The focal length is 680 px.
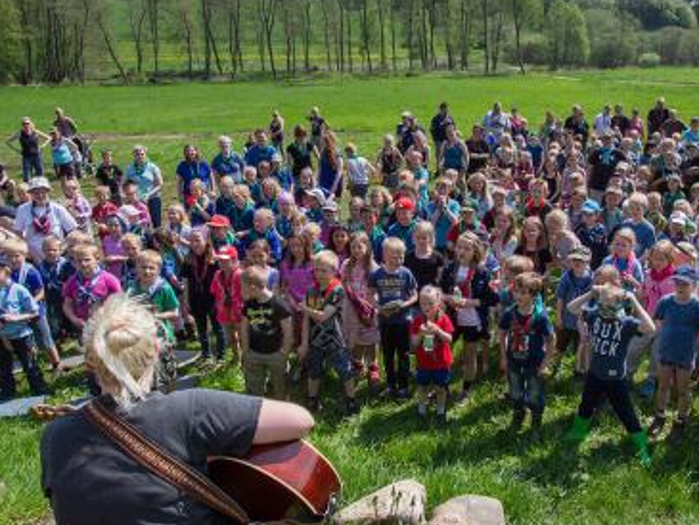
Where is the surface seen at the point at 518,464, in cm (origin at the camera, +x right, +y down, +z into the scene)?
(150, 179, 586)

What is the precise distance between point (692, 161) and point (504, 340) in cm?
964

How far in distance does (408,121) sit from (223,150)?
15.1 feet

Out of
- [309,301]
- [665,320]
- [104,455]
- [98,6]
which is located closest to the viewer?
[104,455]

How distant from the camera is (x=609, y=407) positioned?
6.85 metres

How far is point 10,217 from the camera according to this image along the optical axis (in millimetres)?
11821

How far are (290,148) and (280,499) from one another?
527 inches

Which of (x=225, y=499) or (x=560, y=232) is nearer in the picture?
(x=225, y=499)

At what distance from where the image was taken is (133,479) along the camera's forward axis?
2.50 metres

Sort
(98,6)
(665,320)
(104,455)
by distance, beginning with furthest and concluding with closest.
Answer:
(98,6) > (665,320) > (104,455)

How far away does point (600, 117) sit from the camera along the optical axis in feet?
57.1

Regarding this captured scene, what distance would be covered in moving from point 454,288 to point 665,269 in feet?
7.74

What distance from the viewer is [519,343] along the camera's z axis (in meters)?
6.52

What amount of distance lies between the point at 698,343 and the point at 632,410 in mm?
1055

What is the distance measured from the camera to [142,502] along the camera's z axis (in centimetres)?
250

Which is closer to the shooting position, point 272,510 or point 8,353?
point 272,510

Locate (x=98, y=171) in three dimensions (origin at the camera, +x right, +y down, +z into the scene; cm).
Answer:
(-525, -194, 1522)

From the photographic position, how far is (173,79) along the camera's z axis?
7035cm

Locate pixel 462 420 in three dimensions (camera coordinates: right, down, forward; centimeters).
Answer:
(119, 164, 694)

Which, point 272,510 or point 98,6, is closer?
point 272,510

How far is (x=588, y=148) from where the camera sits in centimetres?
1442

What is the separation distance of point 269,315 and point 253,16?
7473 centimetres

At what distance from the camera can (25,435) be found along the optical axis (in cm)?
685
